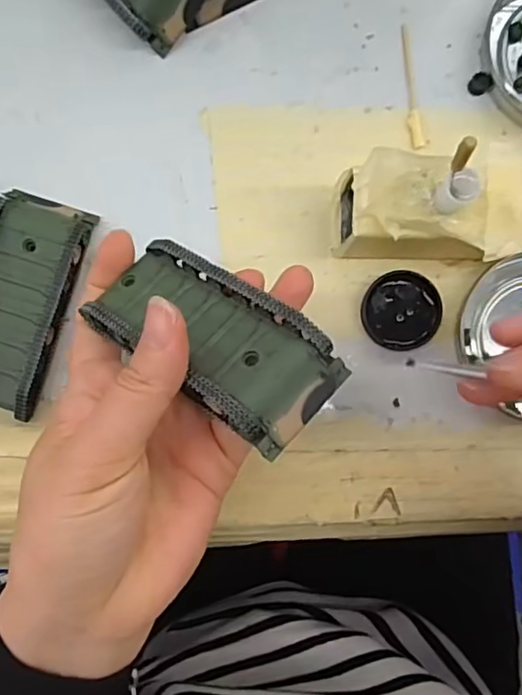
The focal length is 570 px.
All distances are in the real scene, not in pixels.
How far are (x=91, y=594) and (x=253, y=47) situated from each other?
0.824ft

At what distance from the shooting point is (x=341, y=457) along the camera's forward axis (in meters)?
0.265

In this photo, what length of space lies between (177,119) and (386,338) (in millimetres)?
142

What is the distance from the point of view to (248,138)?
0.918 ft

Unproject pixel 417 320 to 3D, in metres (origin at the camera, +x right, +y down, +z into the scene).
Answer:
(0.072, -0.010, 0.275)

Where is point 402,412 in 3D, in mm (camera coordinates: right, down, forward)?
(65, 33, 271)

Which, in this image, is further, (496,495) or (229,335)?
(496,495)

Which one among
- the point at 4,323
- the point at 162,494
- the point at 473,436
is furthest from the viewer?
the point at 473,436

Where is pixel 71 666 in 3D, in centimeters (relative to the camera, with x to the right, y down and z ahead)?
(-6.7, 11.3, 18.5)

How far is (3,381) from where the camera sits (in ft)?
0.799

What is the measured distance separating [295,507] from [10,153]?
0.214 m

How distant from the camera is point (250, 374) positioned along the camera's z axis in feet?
0.625

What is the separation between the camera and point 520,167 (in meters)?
0.257

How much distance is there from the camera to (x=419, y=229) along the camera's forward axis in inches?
9.75

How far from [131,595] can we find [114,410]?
6.4 cm

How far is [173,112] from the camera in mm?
281

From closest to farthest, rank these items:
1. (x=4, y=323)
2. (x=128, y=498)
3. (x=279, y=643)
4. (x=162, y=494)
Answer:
(x=128, y=498)
(x=162, y=494)
(x=4, y=323)
(x=279, y=643)

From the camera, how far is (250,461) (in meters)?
0.256

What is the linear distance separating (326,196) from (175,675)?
0.271 m

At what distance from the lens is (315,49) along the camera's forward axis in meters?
0.290

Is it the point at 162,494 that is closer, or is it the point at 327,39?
the point at 162,494

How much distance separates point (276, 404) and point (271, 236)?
0.113 m
